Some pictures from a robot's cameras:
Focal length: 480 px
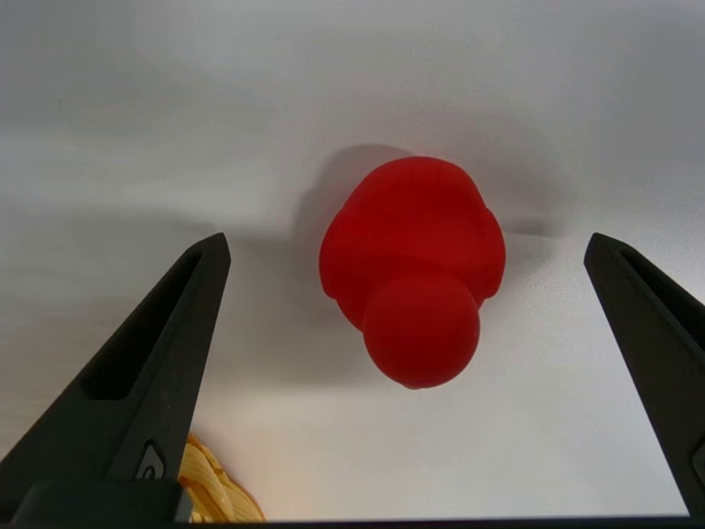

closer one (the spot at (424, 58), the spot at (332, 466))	the spot at (424, 58)
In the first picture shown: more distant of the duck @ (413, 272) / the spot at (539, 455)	the spot at (539, 455)
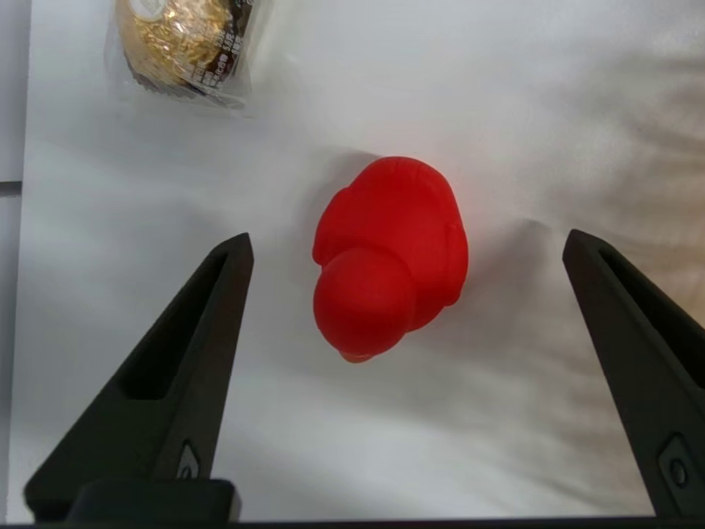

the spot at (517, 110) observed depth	13.4cm
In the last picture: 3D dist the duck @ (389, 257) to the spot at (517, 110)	6.0cm
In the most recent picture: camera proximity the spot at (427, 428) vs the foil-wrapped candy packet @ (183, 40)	the foil-wrapped candy packet @ (183, 40)
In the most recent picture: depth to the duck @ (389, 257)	11.5cm
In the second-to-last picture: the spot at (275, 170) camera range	12.6cm
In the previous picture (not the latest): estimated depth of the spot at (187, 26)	11.3cm
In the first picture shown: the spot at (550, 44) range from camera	11.3cm
